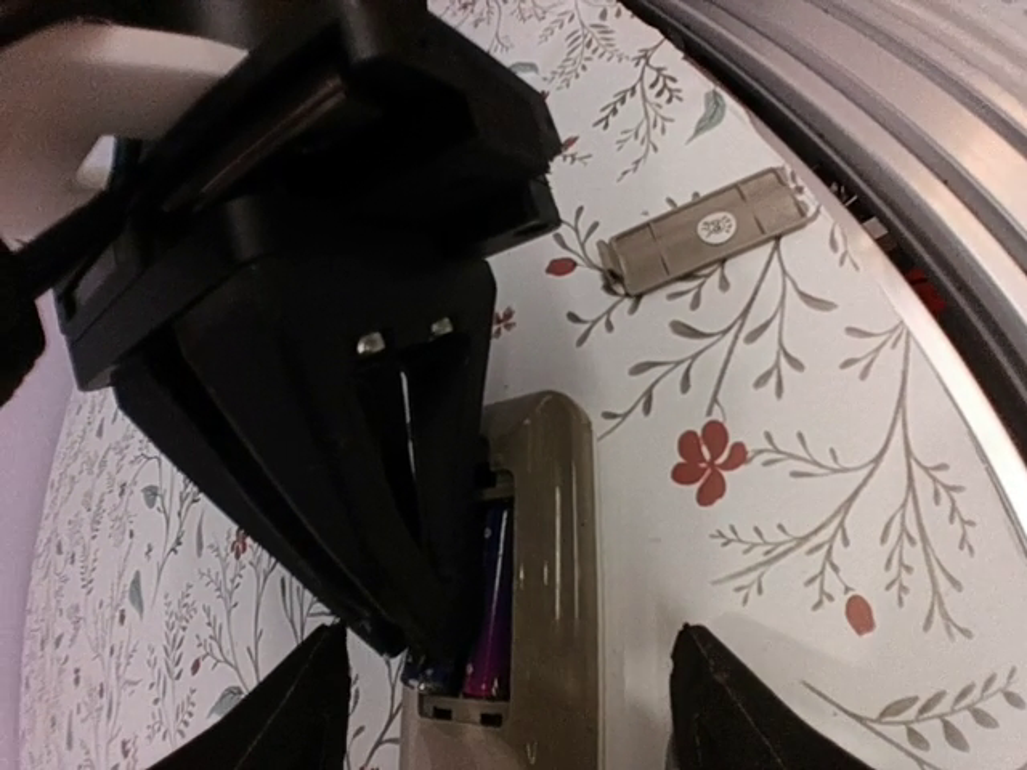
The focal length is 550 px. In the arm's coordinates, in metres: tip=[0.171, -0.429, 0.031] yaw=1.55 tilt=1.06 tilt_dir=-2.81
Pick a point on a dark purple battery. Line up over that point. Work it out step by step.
Dark purple battery: pixel (487, 680)
Spot straight below the gripper: (527, 655)
Gap right in the image: about -0.009 m
Gap up in the image: about -0.005 m
Image right, in the arm's axes = (cos(yaw), sin(yaw)) = (cos(1.55), sin(1.55)) = (0.021, 1.000)
Image up, in the arm's axes = (-sin(yaw), cos(yaw)) = (-1.000, 0.021)
Move = gap right * image right + gap up * image up = -0.009 * (0.021, 1.000) + (-0.005) * (-1.000, 0.021) = (0.005, -0.009) m
New position = tip + move = (0.171, -0.429) + (0.005, -0.009) = (0.176, -0.438) m
Length of the move = sqrt(0.005^2 + (-0.009)^2) = 0.010 m
Already lined up (within 0.02 m)? 0.010 < 0.02, so yes
